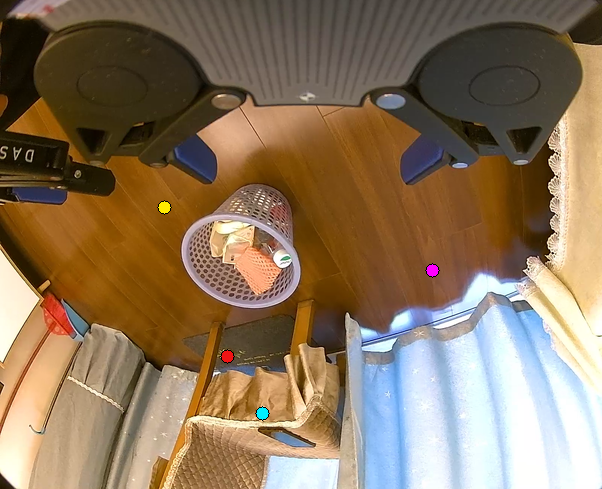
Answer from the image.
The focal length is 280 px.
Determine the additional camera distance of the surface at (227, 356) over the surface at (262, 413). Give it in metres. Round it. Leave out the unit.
0.53

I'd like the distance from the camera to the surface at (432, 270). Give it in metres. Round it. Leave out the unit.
0.73

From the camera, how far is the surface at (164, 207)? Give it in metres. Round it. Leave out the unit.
0.69

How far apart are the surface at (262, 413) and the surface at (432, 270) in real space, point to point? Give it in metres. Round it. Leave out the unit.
0.57

